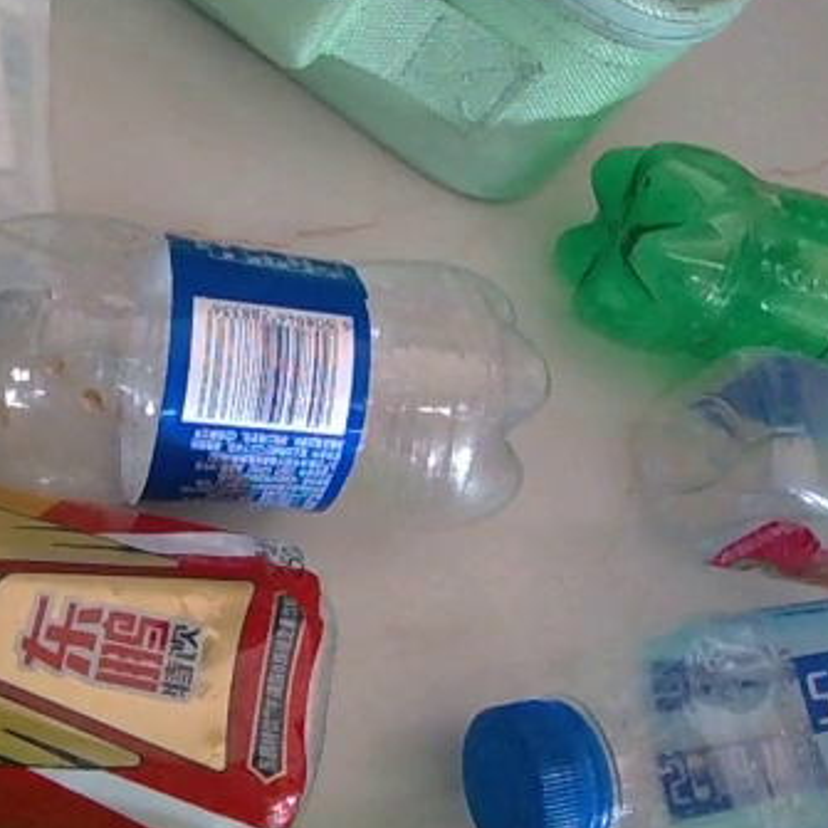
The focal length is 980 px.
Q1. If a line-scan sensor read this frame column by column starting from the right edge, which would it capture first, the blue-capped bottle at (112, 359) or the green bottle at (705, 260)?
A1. the green bottle

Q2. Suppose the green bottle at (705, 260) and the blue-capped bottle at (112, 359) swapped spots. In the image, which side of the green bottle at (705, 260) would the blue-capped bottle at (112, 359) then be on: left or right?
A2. right

